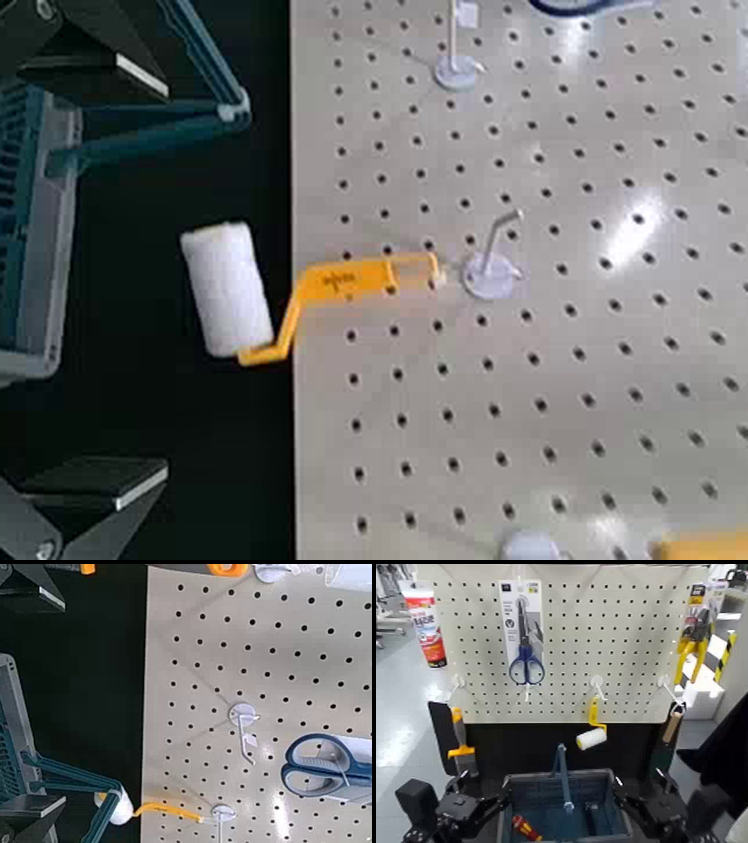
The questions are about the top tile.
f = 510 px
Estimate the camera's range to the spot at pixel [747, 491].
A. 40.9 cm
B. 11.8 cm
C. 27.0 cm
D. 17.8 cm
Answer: C. 27.0 cm
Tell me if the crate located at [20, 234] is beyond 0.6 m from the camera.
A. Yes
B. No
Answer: B. No
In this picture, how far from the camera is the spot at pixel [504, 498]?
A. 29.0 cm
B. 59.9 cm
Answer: A. 29.0 cm
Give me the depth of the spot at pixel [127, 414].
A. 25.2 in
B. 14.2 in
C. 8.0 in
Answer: B. 14.2 in
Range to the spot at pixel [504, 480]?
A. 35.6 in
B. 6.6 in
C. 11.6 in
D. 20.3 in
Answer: C. 11.6 in
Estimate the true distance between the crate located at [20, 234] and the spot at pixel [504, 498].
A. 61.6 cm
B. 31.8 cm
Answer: B. 31.8 cm
